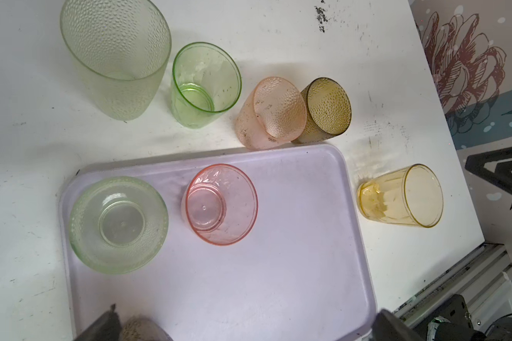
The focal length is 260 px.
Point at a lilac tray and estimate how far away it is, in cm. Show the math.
Location: (260, 304)
Endpoints: (70, 301), (367, 265)
Size in pixels = √((367 − 70)² + (301 − 265)²) = 299 px
Physical size ≈ 39.0 cm
Depth = focal length × physical size / size in pixels = 260 × 39.0 / 299 = 33.9 cm
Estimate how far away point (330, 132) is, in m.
0.326
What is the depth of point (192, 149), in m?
0.333
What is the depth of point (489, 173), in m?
0.269
